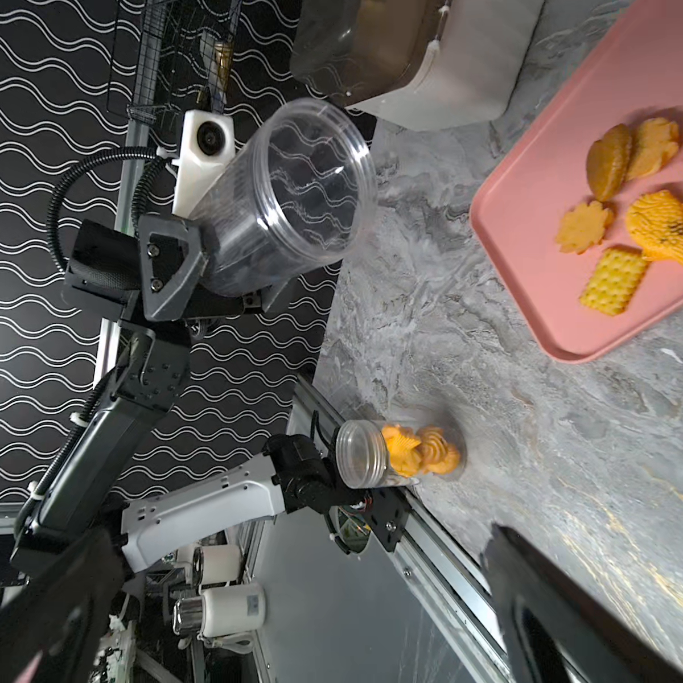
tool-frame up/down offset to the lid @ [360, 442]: Down 17.9 centimetres
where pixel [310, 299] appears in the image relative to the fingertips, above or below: Above
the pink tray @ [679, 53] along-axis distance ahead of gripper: 29.0 centimetres
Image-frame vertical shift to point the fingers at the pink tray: Up
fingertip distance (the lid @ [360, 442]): 30.6 centimetres
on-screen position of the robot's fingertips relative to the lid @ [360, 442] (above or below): Below
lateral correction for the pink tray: Right 28.5 centimetres
